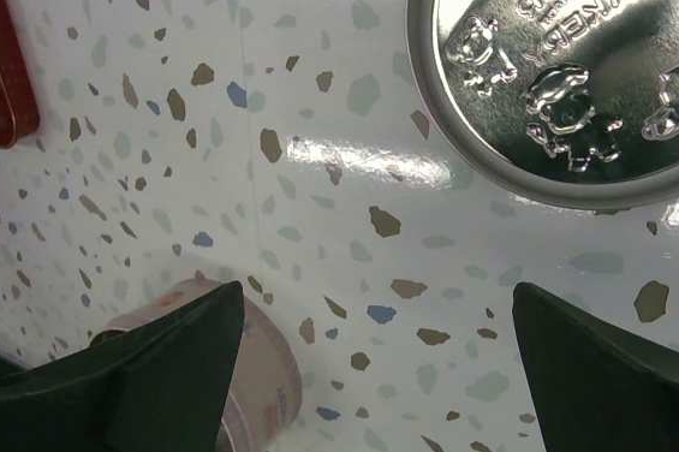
Q: Taking the embossed tin lid near (x=584, y=70) as the reference point, is the red tray near (x=13, y=112) to the right or to the left in the picture?
A: left
Q: Seen from the camera, does the embossed tin lid near (x=584, y=70) have to move closer or farther to get over to the red tray near (x=13, y=112)?
A: farther
